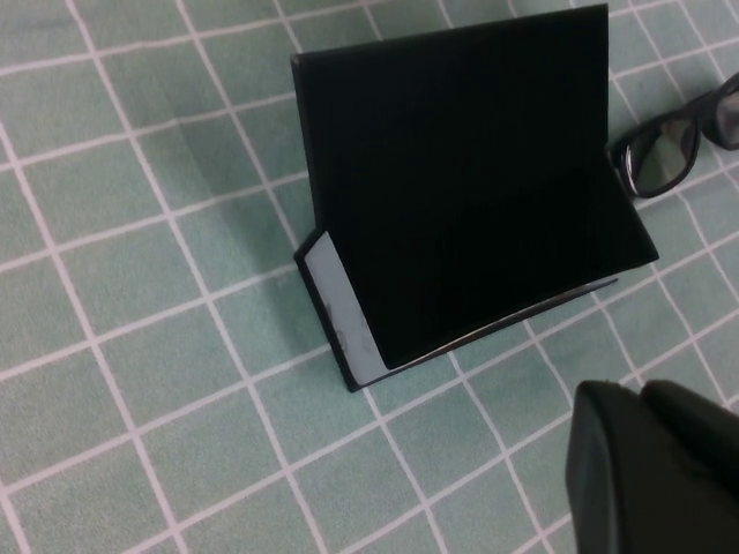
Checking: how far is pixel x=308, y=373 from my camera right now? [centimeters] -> 30.3
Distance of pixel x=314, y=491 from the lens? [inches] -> 11.4
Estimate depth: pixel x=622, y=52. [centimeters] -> 44.2
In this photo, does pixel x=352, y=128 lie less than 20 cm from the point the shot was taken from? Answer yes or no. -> No.
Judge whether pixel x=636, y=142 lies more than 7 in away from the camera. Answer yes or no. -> Yes.
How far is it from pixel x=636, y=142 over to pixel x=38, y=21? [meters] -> 0.314
